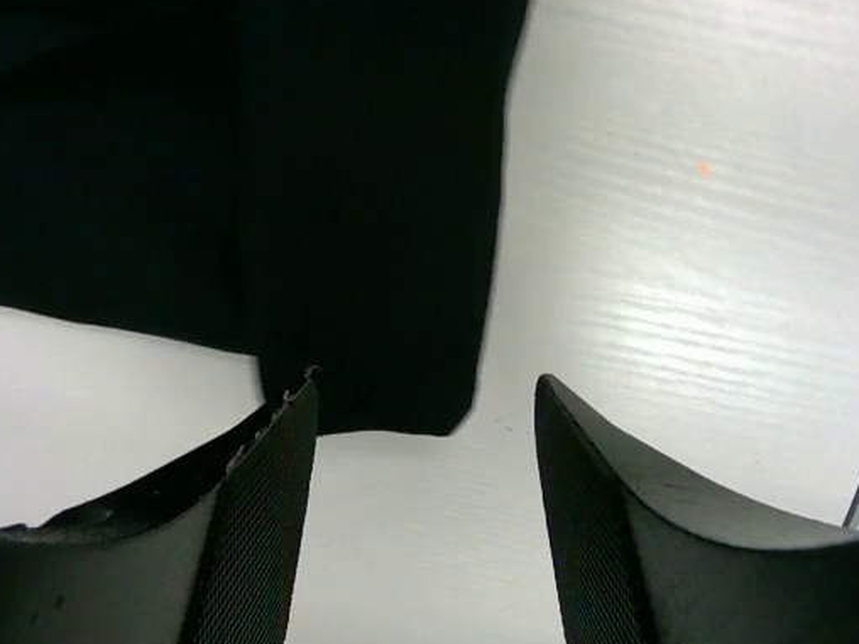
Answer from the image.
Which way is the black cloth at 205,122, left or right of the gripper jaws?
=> left
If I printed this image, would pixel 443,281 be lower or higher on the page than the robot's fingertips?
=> higher
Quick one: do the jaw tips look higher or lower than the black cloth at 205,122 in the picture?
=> lower
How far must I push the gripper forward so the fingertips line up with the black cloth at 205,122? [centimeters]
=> 11.5 cm
